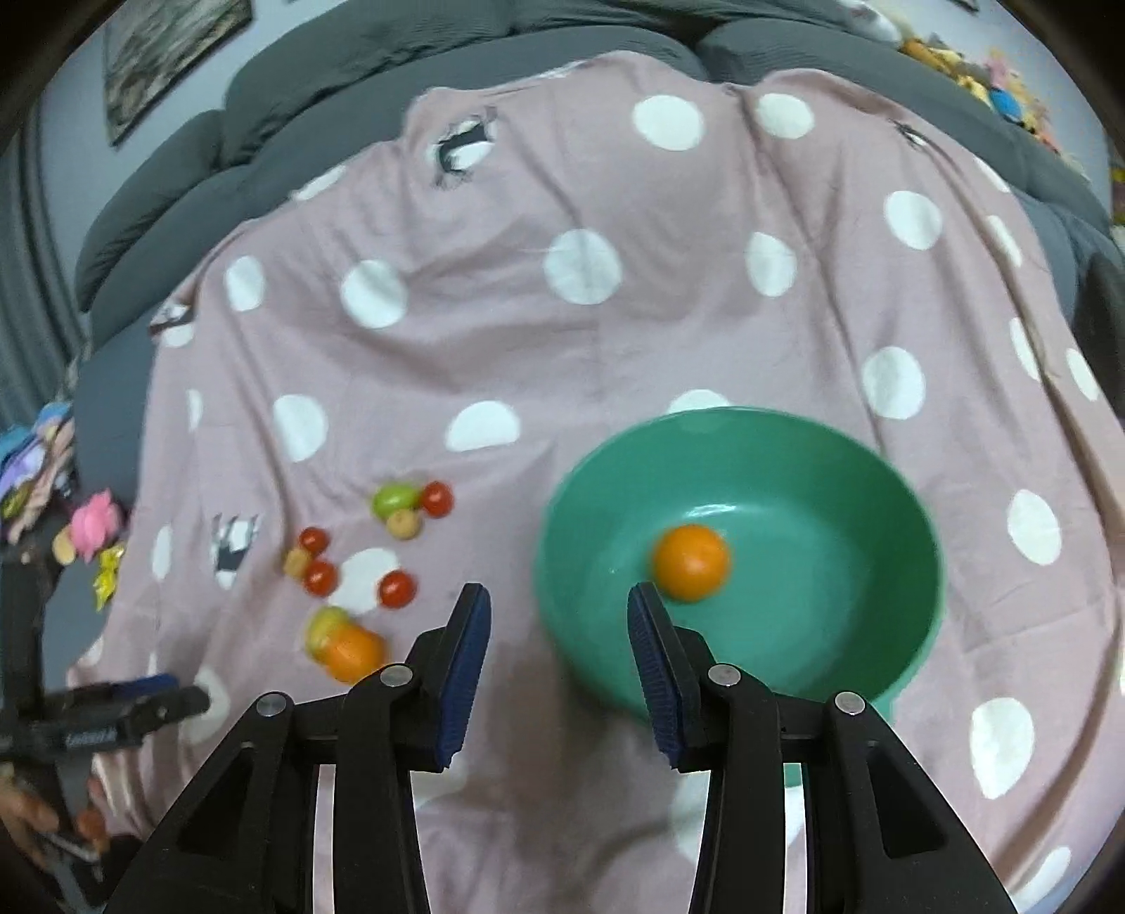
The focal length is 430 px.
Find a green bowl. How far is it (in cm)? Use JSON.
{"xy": [830, 601], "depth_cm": 21.8}
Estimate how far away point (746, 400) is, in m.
0.379
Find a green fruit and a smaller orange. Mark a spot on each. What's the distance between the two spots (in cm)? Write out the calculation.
Green fruit: pixel (396, 496), depth ≈ 35.3 cm
Smaller orange: pixel (689, 557), depth ≈ 23.3 cm
Gap across the image ≈ 21.5 cm
Depth gap = 35.3 - 23.3 = 12.0 cm
Straight-line distance = √(gap across the image² + depth gap²) = √(21.5² + 12.0²) = 24.6 cm
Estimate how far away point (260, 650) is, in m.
0.268
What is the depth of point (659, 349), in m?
0.394
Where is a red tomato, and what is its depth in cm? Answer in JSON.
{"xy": [396, 588], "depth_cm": 28.1}
